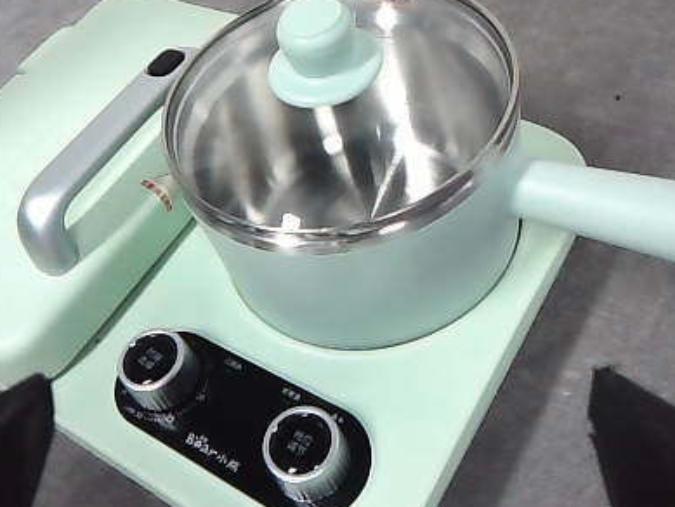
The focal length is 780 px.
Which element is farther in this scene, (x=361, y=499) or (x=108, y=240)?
(x=108, y=240)

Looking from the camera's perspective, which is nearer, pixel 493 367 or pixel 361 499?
pixel 361 499

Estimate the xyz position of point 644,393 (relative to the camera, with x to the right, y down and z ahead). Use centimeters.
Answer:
(4.3, 2.0, 11.3)

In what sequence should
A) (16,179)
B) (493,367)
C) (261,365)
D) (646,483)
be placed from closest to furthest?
(646,483)
(493,367)
(261,365)
(16,179)

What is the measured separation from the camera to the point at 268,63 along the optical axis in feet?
1.194

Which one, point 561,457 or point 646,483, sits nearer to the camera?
point 646,483

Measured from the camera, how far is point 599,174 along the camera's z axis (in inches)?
12.43

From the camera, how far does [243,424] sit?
0.351m

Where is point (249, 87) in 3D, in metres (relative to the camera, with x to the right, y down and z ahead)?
(-0.041, -0.078, 0.362)

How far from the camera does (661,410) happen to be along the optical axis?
107 millimetres

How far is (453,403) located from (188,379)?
12.0cm

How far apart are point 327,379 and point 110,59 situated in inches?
9.90

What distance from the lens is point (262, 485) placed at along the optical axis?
1.092ft

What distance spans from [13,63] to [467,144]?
483mm

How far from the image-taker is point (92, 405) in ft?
1.232

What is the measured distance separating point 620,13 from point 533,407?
29.6 centimetres

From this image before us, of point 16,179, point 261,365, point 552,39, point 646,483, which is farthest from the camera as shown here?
point 552,39

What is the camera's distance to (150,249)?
40.9 cm

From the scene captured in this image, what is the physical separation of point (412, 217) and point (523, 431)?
0.143 metres

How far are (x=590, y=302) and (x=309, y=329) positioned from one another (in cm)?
15.5

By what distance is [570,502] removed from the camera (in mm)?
361

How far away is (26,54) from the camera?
2.145ft

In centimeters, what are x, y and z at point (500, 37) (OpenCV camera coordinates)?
(6.8, -9.1, 32.5)
